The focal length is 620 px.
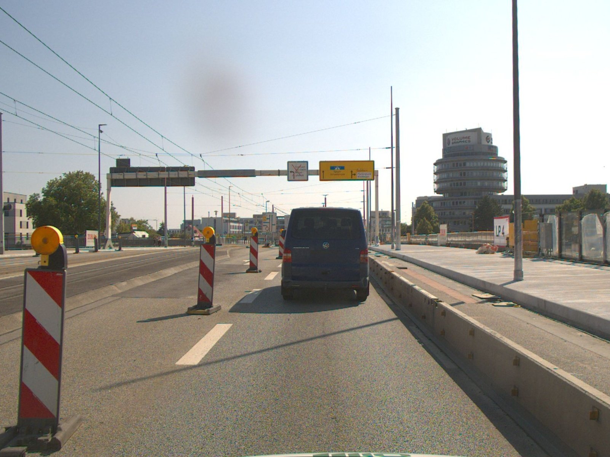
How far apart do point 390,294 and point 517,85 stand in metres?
6.65

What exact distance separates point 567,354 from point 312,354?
3194 mm

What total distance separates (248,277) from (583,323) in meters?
10.9

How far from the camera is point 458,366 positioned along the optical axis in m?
6.91

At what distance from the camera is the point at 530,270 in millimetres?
18697

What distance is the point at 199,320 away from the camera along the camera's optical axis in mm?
10324

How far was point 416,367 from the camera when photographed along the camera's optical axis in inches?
267

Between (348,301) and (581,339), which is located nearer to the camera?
(581,339)

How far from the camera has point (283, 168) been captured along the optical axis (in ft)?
214

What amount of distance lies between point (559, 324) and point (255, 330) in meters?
5.28

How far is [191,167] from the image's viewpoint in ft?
219

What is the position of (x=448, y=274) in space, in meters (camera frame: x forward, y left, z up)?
(21.43, -5.05, -1.54)

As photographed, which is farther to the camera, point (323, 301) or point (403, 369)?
point (323, 301)

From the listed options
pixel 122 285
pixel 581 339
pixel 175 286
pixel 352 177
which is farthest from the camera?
pixel 352 177

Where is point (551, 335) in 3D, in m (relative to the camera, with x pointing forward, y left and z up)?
(8.93, -3.62, -1.50)

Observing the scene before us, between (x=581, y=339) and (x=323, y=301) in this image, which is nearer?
(x=581, y=339)

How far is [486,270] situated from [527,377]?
15.0 meters

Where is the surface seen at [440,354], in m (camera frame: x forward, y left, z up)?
(7.56, -1.68, -1.49)

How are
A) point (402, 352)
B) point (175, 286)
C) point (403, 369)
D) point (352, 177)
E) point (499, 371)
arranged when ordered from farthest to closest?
point (352, 177) → point (175, 286) → point (402, 352) → point (403, 369) → point (499, 371)

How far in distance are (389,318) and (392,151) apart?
38241mm

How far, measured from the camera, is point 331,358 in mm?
7338

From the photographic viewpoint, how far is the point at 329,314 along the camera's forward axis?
11.1 m

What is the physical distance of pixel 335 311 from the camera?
37.4 feet
